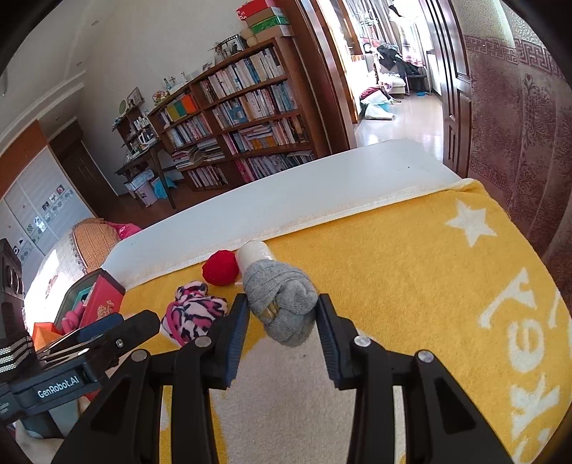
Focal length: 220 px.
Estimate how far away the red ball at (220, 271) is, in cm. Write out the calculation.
Actual size ≈ 3.6 cm
Opposite edges: (215, 252), (224, 285)
Apparent size = sqrt((224 - 215)^2 + (285 - 252)^2) = 34 px
Depth = focal length * actual size / apparent size = 220 * 3.6 / 34 = 23.3 cm
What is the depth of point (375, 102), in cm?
225.3
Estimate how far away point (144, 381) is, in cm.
5.1
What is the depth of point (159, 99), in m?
1.575
